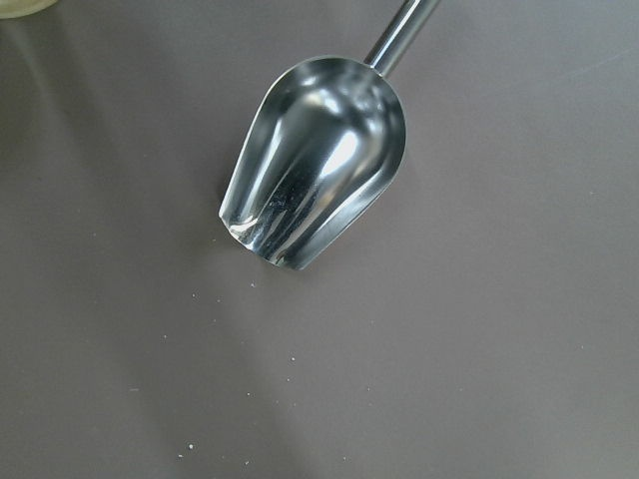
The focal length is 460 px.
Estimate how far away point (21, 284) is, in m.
0.336
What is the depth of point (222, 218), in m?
0.317
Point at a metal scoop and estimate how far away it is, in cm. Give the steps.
Position in the image: (315, 159)
Endpoints: (265, 96), (403, 151)
Size in pixels = √((403 − 265)² + (151 − 96)²) = 149 px
Actual size ≈ 9.4 cm
Depth = focal length × actual size / size in pixels = 460 × 9.4 / 149 = 29.0 cm
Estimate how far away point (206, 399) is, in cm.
34.5
